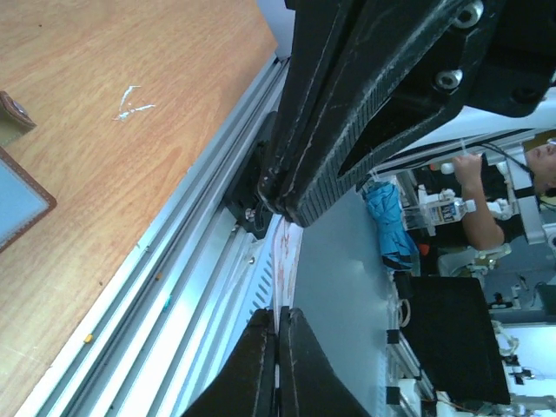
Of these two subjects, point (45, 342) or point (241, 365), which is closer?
point (241, 365)

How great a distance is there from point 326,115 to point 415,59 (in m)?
0.024

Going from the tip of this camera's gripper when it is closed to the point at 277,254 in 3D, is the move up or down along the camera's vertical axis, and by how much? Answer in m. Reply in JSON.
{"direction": "up", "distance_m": 0.018}

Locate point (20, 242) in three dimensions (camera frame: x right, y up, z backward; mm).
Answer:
(-148, -21, -195)

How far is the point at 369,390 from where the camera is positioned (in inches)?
22.12

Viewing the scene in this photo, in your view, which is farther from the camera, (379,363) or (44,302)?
(379,363)

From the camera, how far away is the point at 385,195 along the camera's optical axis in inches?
29.90

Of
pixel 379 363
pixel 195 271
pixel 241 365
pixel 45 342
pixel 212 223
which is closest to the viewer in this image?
pixel 241 365

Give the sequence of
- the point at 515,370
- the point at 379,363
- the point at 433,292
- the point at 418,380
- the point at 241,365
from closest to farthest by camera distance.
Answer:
the point at 241,365
the point at 379,363
the point at 418,380
the point at 433,292
the point at 515,370

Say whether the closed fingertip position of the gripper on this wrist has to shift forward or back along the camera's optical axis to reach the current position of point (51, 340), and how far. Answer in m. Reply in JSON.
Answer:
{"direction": "forward", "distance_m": 0.102}

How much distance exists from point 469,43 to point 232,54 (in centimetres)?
40.4

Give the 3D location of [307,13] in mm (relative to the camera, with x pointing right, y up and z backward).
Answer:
(8, 45, -78)

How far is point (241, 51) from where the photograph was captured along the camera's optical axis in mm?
468

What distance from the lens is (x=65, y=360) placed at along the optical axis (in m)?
0.202

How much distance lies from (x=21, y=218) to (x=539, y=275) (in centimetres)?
407.2

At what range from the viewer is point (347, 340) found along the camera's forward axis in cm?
53.2

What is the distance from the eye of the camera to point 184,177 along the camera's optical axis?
0.321 metres

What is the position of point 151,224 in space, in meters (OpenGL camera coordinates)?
(-0.101, -0.015, -0.277)

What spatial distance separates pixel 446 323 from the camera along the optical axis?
4.251 feet

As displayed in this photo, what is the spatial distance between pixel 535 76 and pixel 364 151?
0.058 meters

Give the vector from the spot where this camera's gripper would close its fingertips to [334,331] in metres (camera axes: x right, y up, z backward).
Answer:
(0.086, -0.151, -0.404)

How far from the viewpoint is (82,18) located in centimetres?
26.4

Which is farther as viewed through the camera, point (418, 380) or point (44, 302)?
point (418, 380)

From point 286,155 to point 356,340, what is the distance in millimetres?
548

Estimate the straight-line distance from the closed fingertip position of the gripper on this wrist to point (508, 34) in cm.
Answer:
10.9

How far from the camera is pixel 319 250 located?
0.518 meters

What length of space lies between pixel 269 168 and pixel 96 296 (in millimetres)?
199
